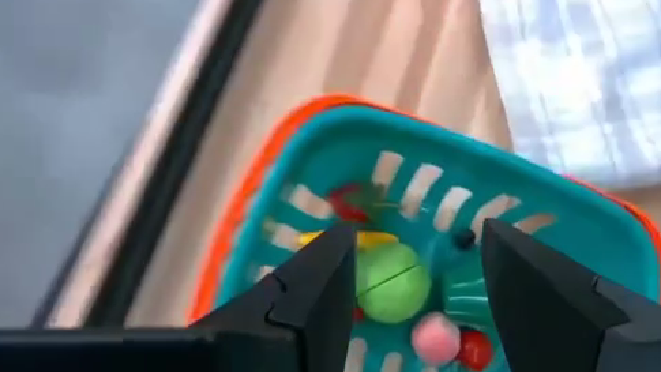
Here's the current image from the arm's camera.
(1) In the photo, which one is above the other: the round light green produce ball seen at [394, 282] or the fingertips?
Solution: the fingertips
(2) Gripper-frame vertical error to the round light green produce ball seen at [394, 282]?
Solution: 10.4 cm down
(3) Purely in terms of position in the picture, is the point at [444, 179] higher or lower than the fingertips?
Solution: higher
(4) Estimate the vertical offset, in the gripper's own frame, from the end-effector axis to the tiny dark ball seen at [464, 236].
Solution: 9.9 cm down
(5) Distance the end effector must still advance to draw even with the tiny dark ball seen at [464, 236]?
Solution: 18.1 cm
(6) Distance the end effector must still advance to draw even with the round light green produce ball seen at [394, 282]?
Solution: 13.2 cm
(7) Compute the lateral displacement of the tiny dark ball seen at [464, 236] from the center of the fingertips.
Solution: 4.3 cm to the right
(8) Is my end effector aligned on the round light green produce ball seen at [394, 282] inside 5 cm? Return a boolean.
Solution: false
